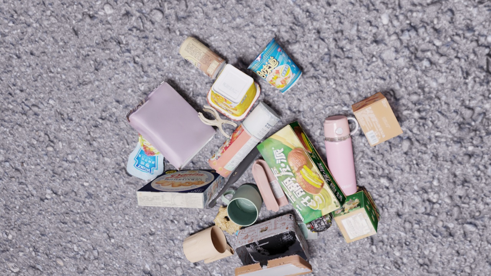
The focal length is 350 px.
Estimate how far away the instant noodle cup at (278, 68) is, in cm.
86.1
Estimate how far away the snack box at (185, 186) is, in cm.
95.1
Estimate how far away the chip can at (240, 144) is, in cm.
92.4
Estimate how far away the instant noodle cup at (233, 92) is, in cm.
86.4
